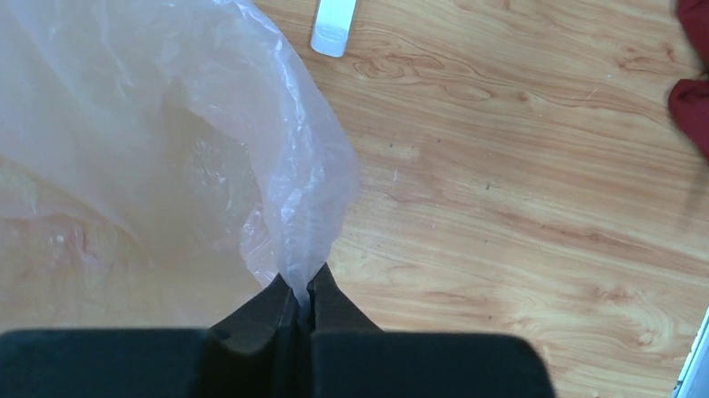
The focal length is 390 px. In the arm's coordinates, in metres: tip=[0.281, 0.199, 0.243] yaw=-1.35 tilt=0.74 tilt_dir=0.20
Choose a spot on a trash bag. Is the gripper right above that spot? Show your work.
Trash bag: at (150, 157)
Going straight down, the gripper lands at: (311, 203)
Error right in the image ≈ -0.149 m
Error up in the image ≈ 0.044 m
Image right, in the arm's axes = (cos(yaw), sin(yaw)) = (cos(-1.35), sin(-1.35)) = (0.219, -0.976)
Image up, in the arm's axes = (-sin(yaw), cos(yaw)) = (0.976, 0.219)
Move = error right · image right + error up · image up = -0.149 · (0.219, -0.976) + 0.044 · (0.976, 0.219) = (0.010, 0.155) m
Target = tip + move = (0.281, 0.199) + (0.010, 0.155) = (0.291, 0.354) m
Length of the move = √(0.010² + 0.155²) = 0.155 m
Lined up (within 0.02 m)? 0.155 ≥ 0.02, so no
